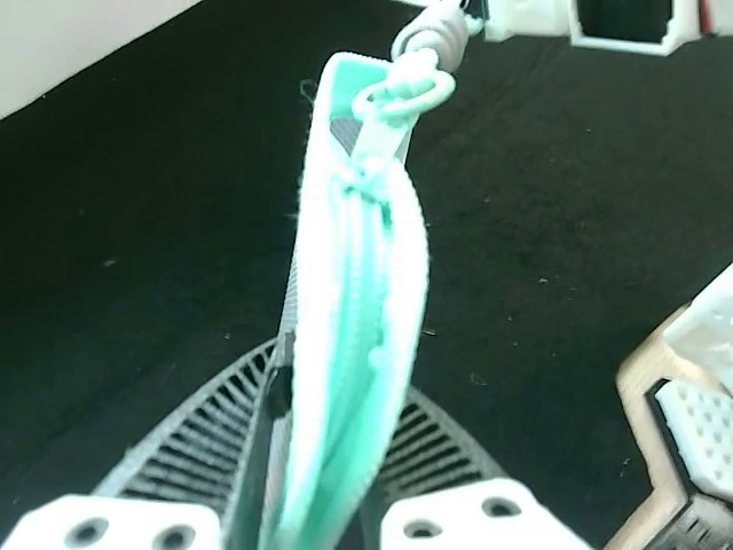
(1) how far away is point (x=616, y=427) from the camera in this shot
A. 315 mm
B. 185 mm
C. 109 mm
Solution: A
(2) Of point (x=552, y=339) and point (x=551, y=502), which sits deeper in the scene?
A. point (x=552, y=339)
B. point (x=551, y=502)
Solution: A
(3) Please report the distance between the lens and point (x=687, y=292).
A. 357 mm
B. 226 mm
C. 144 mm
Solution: A
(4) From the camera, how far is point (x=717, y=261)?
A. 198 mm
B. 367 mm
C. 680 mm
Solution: B
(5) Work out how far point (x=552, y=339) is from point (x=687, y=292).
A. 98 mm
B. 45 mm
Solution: A
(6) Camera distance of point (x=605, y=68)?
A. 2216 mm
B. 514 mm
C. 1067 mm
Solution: B
